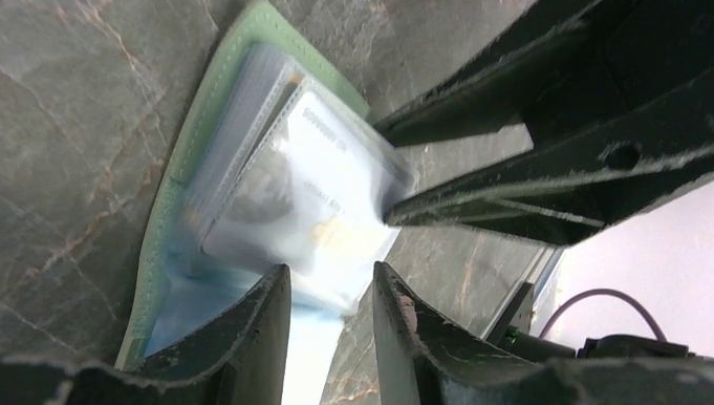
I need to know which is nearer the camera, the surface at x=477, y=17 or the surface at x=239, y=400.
the surface at x=239, y=400
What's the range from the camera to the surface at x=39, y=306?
around 0.101 metres
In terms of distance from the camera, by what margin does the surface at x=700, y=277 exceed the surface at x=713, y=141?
around 0.467 metres
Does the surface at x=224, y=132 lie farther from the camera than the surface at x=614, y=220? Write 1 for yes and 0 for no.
0
